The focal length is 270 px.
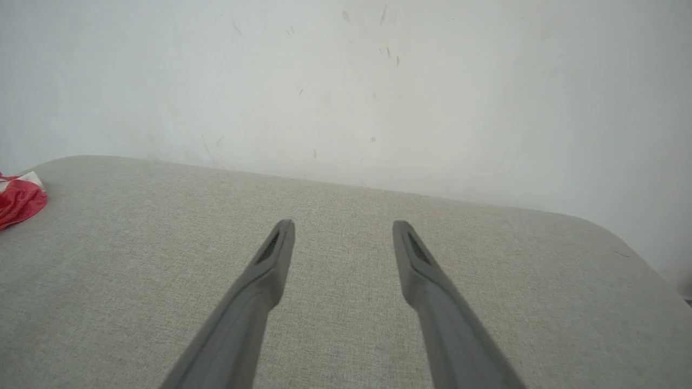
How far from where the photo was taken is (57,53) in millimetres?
558

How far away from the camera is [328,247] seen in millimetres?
317

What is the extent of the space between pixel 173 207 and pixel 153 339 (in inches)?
7.69

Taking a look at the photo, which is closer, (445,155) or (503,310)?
(503,310)

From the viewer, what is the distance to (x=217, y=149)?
638mm

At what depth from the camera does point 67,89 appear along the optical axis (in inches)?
23.85

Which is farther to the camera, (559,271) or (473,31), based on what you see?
(473,31)

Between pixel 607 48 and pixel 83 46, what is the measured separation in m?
0.992

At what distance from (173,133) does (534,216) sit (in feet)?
2.524

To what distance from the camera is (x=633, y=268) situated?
34.5cm

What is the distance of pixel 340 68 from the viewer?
1.617 ft

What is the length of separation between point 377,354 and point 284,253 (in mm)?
174

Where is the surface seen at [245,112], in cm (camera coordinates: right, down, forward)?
(-20.8, -17.3, 57.2)

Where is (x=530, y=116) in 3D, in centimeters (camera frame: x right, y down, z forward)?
(34.8, -14.2, 48.5)

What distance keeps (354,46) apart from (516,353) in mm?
484

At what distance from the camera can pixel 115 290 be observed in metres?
0.250

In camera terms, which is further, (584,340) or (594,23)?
(594,23)

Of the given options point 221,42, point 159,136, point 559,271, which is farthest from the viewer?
point 159,136

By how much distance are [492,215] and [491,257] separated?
0.379ft

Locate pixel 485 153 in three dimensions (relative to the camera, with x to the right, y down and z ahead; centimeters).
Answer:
(28.9, -8.1, 53.9)

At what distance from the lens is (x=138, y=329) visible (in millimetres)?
223

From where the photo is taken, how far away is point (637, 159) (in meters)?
0.495

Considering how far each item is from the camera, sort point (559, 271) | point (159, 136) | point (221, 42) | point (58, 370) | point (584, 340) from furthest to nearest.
point (159, 136), point (221, 42), point (559, 271), point (584, 340), point (58, 370)
